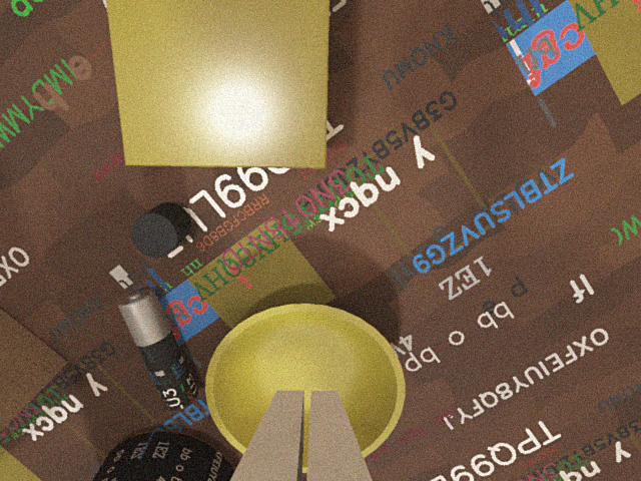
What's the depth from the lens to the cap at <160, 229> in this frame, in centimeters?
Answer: 15.5cm
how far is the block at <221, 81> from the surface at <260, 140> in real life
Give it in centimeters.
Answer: 1.7cm
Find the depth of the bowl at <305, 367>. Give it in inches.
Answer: 7.4in
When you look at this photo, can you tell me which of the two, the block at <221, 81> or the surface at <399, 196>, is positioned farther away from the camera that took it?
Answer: the surface at <399, 196>
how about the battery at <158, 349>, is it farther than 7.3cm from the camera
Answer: yes
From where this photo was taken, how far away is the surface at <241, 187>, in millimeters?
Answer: 169mm
